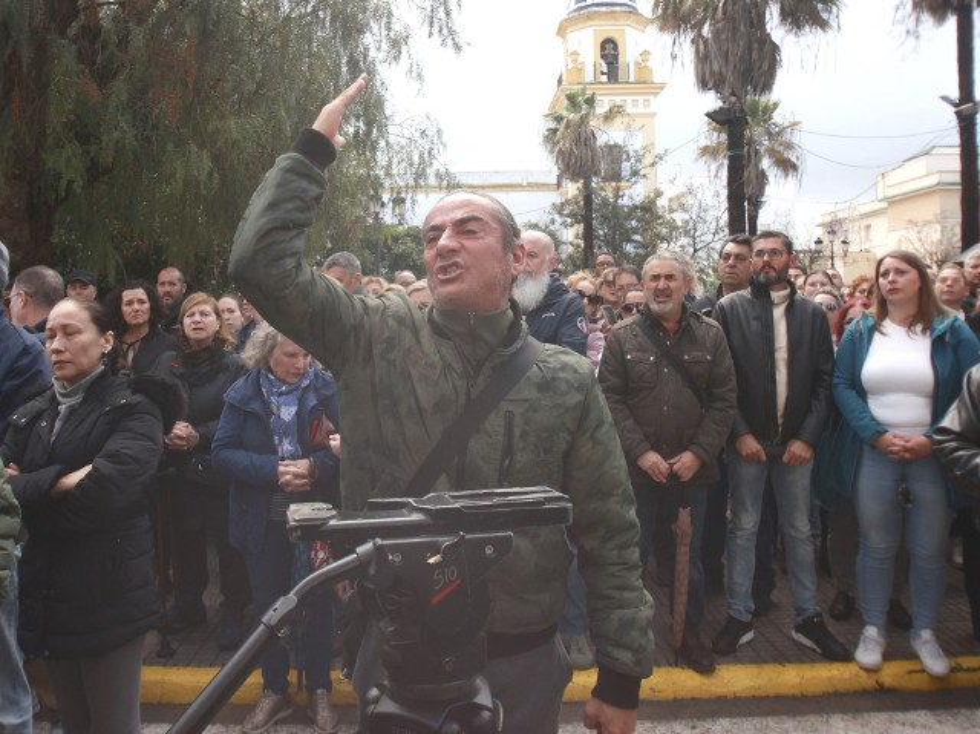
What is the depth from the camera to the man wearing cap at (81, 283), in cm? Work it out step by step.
Edges: (66, 284), (96, 284)
Physical size across the line of sight ~ 24.2 cm
Size in pixels = 96 - 66 = 30 px
Focal length ~ 790 px
Distance = focal length * physical size / size in pixels = 790 * 24.2 / 30 = 637.3 cm
